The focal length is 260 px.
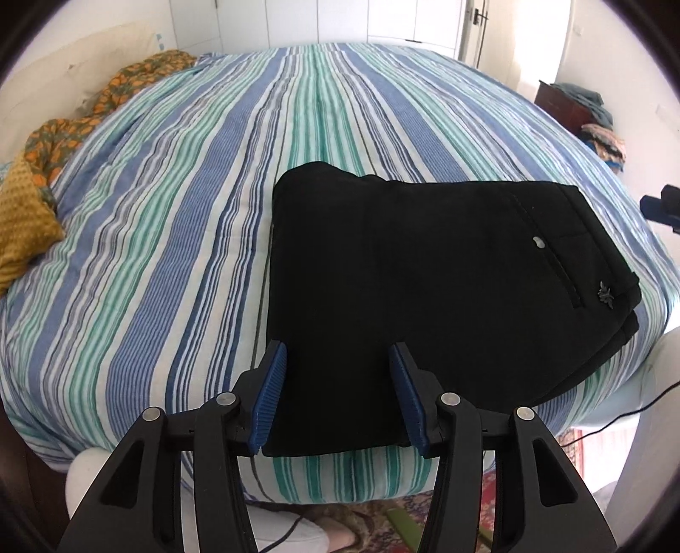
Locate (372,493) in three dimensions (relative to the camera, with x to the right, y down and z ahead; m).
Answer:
(0.023, 0.134, 0.125)

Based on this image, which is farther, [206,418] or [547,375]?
[547,375]

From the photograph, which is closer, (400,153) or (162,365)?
(162,365)

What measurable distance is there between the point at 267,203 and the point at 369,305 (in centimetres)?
16.7

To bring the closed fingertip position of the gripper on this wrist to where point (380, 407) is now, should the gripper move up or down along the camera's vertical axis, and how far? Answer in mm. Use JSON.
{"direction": "down", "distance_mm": 27}

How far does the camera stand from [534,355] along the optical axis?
135mm

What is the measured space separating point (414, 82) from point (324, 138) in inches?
16.82

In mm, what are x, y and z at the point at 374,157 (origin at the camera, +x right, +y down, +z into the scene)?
(50, -164, 317)

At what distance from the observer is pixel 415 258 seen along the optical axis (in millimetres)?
176

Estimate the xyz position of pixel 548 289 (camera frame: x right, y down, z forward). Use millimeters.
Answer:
(167, 6, 157)

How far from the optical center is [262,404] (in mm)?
81

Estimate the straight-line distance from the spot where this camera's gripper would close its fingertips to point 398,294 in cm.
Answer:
5.6

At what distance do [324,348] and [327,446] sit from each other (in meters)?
0.054

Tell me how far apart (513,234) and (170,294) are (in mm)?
297

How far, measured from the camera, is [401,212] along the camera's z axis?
0.667 feet

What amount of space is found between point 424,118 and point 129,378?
0.544 meters

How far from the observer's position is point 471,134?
0.368 m

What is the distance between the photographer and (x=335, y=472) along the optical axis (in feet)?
0.410

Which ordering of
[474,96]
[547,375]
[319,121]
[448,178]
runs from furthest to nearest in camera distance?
1. [474,96]
2. [319,121]
3. [448,178]
4. [547,375]

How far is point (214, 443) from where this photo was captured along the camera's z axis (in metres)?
0.058

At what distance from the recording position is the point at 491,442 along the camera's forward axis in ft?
0.203

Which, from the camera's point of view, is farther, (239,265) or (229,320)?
(239,265)

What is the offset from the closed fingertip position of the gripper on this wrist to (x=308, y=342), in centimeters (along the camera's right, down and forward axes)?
(-1.5, -0.2, 0.9)

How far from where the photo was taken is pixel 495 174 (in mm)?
304

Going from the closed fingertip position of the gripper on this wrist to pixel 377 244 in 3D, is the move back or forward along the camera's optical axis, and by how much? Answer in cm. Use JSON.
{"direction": "forward", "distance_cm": 5.0}

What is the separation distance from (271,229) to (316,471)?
0.199m

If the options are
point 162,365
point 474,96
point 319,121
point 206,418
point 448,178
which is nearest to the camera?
point 206,418
